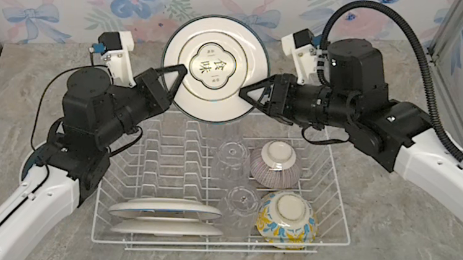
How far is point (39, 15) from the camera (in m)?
1.19
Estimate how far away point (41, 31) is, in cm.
122.5
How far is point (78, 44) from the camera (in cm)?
123.1
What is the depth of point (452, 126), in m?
1.09
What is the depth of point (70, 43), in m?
1.24
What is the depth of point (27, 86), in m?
1.15
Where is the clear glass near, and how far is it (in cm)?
(231, 208), 81.8 cm
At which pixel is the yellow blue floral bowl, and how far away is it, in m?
(285, 220), 0.854 m
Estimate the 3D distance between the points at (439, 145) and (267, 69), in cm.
29.3
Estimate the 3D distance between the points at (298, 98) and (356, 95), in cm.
9.9
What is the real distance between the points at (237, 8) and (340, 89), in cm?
59.6
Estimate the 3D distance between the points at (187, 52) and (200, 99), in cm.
8.1
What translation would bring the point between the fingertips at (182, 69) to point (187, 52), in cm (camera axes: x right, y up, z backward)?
0.8, 2.6, 0.3
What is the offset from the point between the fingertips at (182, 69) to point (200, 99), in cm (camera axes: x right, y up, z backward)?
2.9, -5.1, 0.8
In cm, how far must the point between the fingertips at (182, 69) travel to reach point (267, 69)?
14.0
